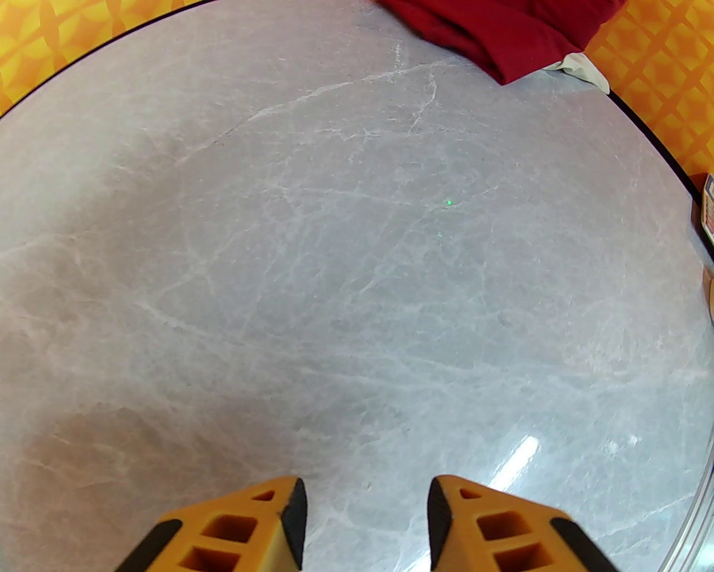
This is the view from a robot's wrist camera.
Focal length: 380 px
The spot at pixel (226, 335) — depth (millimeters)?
163

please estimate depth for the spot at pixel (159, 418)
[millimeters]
143

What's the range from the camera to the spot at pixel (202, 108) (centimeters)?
21.1

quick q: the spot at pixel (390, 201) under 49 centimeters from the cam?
Yes

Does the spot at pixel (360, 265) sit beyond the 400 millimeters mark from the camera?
No

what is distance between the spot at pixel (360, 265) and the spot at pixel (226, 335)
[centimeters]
7.4

